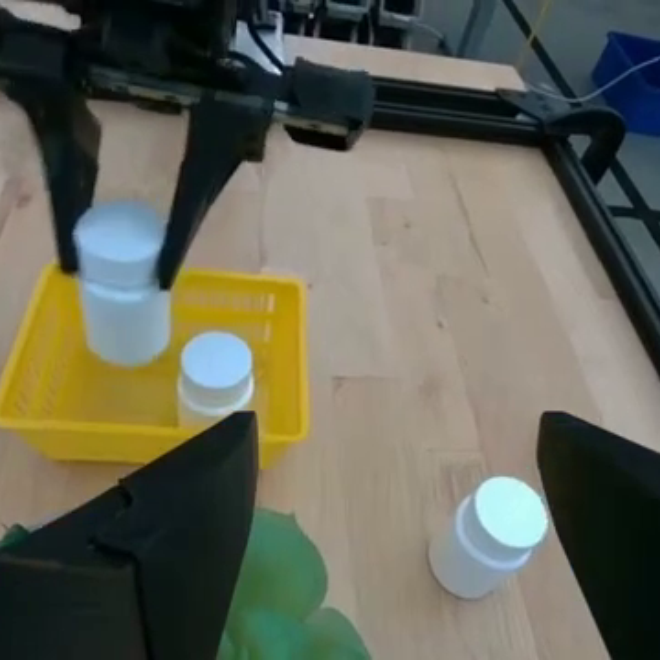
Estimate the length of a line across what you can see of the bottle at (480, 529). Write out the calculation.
True size ≈ 3.9 cm
Edges: (458, 508), (518, 567)
Size in pixels = √((518 − 458)² + (567 − 508)²) = 84 px
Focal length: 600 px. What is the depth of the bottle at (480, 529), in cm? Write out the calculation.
Distance from the camera = focal length × true size ÷ size in pixels = 600 × 3.9 ÷ 84 = 27.9 cm
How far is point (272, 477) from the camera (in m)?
0.34
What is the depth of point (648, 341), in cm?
46.4
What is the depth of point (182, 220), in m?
0.24
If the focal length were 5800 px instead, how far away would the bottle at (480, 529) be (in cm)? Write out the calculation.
Distance from the camera = focal length × true size ÷ size in pixels = 5800 × 3.9 ÷ 84 = 269.3 cm
